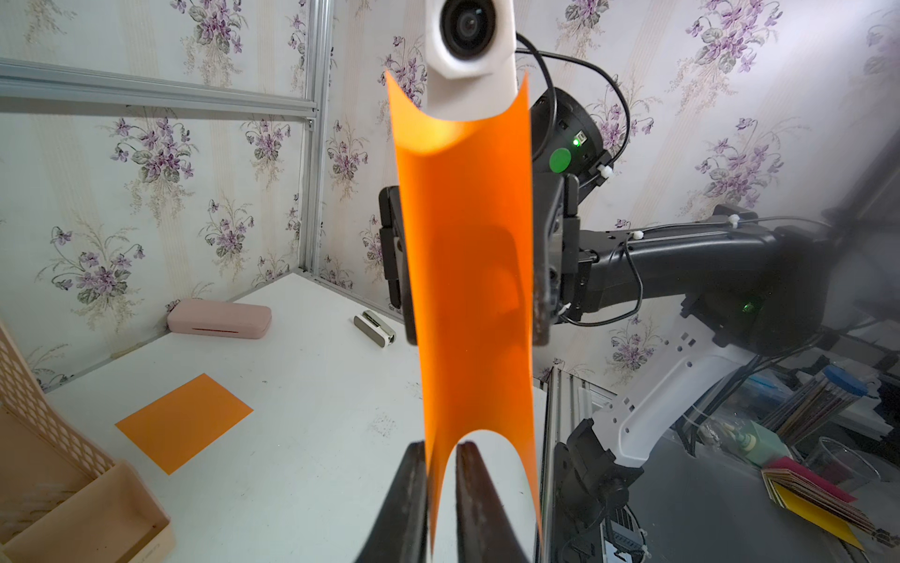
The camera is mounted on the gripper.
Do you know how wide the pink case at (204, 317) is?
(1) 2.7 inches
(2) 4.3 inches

1

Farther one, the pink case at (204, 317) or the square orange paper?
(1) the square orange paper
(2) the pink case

2

